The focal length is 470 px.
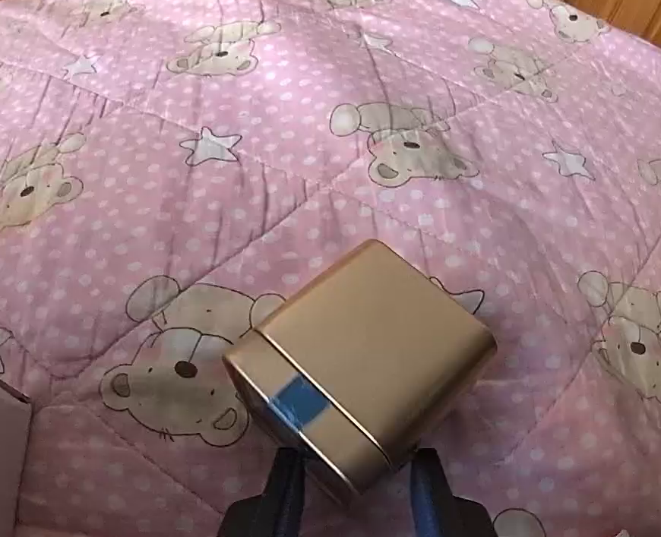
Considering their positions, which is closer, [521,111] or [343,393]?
[343,393]

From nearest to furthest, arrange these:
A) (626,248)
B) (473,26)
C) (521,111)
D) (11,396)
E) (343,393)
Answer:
1. (343,393)
2. (11,396)
3. (626,248)
4. (521,111)
5. (473,26)

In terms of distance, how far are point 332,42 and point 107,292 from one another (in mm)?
185

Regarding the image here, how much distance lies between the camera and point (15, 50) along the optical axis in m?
0.26

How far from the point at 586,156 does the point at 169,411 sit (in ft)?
0.77

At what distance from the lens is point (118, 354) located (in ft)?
0.48

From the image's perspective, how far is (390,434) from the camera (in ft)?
0.31

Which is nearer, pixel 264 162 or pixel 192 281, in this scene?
pixel 192 281

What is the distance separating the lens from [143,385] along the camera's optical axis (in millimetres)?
142

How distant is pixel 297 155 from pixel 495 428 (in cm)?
13.5

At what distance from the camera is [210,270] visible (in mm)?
168

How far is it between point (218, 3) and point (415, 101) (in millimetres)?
161

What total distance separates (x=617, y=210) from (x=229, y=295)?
0.19 m

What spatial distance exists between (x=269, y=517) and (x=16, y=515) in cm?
10.2

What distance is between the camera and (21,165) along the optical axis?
19.7 centimetres

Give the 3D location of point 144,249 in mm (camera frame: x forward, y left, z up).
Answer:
(171, 71, 9)

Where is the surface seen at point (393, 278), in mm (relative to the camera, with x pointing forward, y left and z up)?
(117, -16, -2)

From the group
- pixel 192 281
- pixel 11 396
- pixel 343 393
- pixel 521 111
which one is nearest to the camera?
pixel 343 393

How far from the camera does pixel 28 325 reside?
0.15 m

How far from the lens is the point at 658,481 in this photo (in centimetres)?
12.5

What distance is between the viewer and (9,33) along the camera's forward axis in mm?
280

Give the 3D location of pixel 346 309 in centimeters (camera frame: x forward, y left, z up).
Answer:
(11.1, -0.4, -1.0)

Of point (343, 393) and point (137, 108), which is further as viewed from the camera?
point (137, 108)
